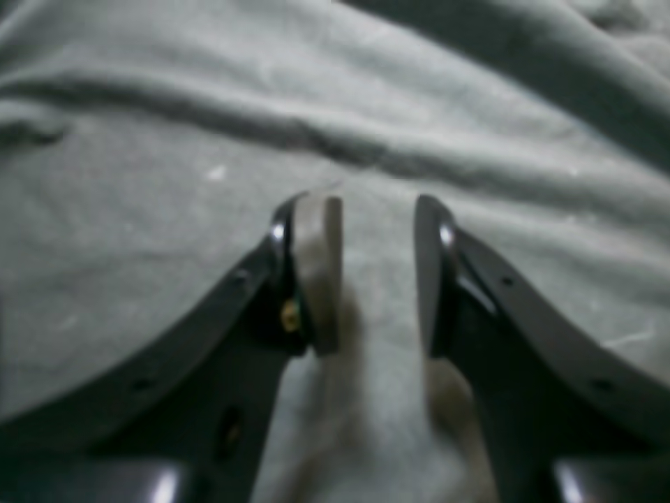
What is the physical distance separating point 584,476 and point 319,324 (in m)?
0.065

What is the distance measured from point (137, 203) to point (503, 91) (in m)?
0.170

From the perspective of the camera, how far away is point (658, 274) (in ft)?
0.463

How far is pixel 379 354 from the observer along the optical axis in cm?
14.6

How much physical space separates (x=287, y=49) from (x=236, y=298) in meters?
0.149

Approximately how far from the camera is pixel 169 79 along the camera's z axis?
0.183 metres

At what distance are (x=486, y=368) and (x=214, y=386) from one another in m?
0.053

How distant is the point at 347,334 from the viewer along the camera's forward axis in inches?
5.87

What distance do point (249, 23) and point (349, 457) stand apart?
196 mm

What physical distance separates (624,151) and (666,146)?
0.058ft

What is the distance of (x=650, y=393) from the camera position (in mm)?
49

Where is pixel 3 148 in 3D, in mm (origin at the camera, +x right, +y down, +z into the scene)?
(-144, -45, 182)

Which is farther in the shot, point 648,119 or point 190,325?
point 648,119

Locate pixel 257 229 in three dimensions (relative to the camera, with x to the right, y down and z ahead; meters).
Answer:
(-0.031, -0.009, 0.164)

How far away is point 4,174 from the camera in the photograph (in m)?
0.180

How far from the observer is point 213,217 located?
167 millimetres

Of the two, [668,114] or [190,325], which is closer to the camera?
[190,325]

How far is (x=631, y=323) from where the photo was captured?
0.454 feet

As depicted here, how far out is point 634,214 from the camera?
0.148 metres

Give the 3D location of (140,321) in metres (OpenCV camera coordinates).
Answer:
(-0.075, 0.027, 0.159)
